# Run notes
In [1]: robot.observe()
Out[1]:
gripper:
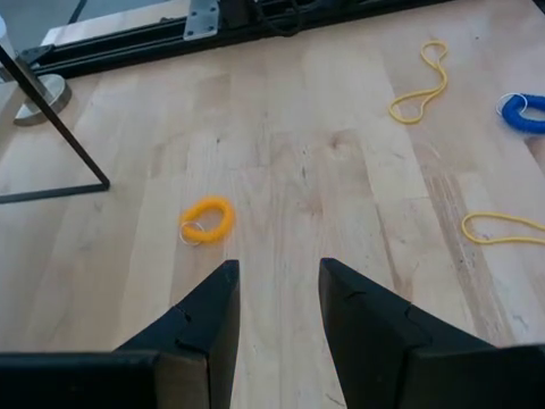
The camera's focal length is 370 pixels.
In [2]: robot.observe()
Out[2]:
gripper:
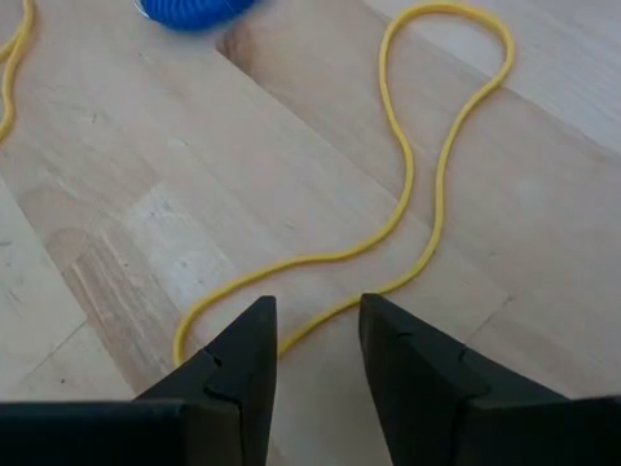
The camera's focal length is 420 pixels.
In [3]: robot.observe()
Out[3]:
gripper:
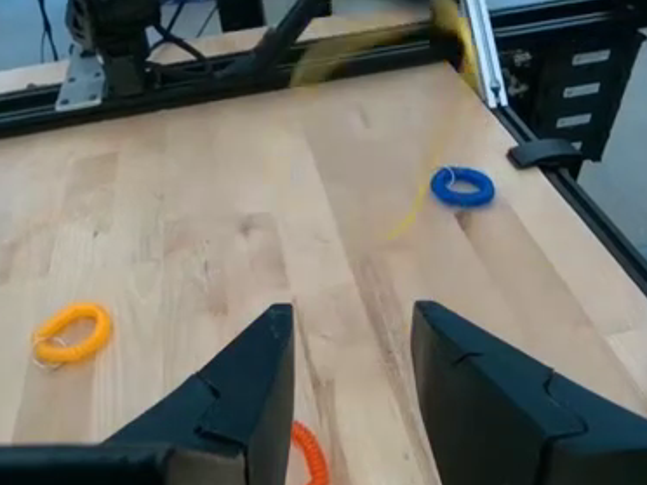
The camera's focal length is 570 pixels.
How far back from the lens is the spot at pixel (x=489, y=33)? 58.3 cm.
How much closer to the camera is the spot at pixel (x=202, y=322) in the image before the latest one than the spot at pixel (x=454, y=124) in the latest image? 45.1 cm.
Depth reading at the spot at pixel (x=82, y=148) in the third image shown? 57.2 cm.
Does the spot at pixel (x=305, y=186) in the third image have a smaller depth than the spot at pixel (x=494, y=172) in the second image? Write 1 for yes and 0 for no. 0
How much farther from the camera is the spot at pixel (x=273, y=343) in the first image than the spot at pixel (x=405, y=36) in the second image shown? 16.2 cm.
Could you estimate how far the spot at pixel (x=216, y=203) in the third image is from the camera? 49.3 cm.
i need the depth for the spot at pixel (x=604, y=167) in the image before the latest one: 10.3 cm.
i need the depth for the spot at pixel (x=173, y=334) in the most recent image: 39.1 cm.
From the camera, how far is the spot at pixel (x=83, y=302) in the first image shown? 32.8 cm.
